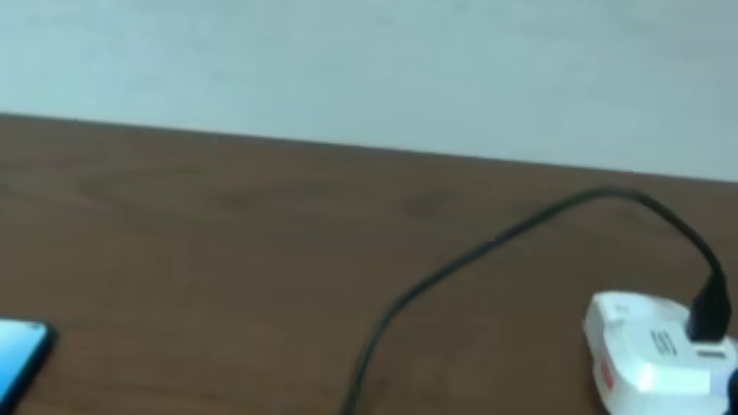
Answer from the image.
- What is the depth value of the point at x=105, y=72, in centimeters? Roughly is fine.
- Approx. 60 cm.
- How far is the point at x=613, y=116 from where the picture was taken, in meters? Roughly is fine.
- Approx. 0.59 m.
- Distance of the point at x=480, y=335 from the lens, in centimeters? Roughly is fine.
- Approx. 42 cm.
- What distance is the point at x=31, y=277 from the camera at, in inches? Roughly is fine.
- Approx. 17 in.
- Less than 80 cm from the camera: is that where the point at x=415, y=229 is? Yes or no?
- Yes.
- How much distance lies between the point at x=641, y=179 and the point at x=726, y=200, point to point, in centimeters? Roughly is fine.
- Approx. 7 cm.
